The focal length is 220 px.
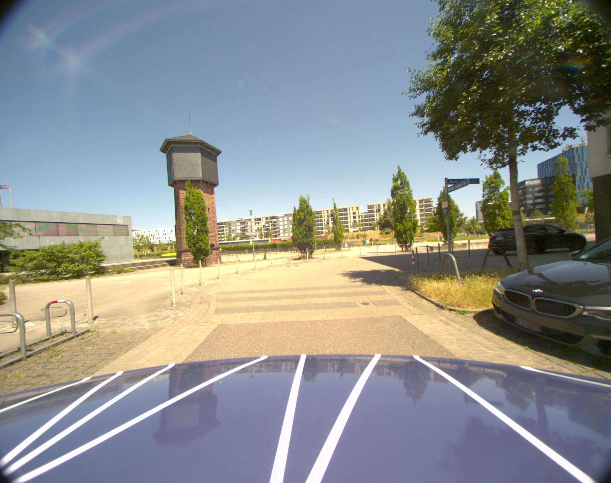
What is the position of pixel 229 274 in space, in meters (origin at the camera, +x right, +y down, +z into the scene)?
(-4.26, 1.85, 12.31)

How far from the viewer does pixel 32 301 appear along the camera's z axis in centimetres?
828

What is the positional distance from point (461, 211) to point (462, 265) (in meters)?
34.7

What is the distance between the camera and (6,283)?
1454cm

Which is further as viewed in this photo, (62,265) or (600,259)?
(62,265)

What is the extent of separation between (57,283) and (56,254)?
74.9 inches

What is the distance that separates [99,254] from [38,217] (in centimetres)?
2625

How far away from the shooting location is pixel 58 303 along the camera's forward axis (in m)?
7.52

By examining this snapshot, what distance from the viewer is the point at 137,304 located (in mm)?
6624

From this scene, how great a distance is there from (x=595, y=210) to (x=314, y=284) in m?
10.4

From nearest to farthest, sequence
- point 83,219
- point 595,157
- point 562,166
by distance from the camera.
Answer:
point 595,157
point 562,166
point 83,219

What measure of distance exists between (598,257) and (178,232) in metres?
36.6

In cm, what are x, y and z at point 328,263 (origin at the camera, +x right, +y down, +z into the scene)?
(162, 153, 1511)

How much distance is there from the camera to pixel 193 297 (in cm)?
718

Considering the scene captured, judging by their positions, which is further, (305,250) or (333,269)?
(305,250)

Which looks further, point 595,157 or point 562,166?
point 562,166

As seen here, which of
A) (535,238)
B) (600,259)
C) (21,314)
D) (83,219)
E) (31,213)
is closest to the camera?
(600,259)

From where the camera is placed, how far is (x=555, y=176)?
21.7m

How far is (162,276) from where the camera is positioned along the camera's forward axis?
13.7 metres

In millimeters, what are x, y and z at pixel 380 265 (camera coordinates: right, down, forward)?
(4413, 1376, 12769)

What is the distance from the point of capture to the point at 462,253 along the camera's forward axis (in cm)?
1607

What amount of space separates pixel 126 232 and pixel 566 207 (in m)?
60.2

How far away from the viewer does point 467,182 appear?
580 centimetres
